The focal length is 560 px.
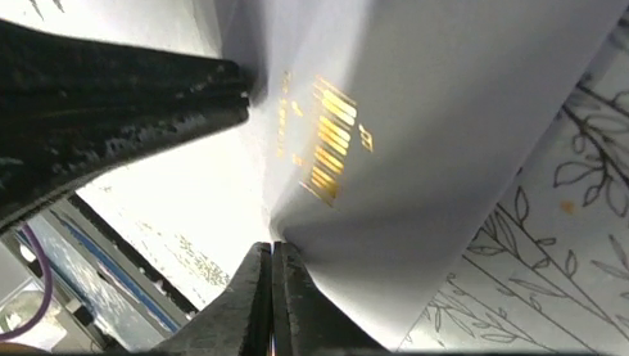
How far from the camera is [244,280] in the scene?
0.359 ft

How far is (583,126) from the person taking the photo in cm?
6.8

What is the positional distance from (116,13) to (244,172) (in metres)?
0.05

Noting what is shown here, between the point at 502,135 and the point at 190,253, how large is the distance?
0.552ft

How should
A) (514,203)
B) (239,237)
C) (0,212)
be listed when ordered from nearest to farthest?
(0,212)
(514,203)
(239,237)

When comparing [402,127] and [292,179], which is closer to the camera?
[402,127]

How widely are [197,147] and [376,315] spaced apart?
0.06 m

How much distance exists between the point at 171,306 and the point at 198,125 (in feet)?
0.87

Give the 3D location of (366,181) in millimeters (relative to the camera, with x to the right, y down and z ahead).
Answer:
(9, 1, 103)

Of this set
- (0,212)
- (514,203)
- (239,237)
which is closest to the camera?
(0,212)

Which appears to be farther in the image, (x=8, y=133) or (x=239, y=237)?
(x=239, y=237)

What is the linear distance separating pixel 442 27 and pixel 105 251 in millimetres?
334

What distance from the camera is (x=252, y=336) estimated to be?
0.08m

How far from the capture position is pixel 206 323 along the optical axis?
3.45 inches

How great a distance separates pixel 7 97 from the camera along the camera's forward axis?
6.6 centimetres

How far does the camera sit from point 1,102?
0.07m

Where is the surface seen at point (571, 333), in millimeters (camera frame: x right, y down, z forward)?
(43, 26, 95)

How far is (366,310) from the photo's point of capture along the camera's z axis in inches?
5.52

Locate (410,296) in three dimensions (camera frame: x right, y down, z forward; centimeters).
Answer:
(2.0, 2.6, 12.1)

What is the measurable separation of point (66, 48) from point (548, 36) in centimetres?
5.9

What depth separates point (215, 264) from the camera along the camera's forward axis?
0.682 ft

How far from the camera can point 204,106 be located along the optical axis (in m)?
0.09

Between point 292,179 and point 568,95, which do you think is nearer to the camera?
point 568,95
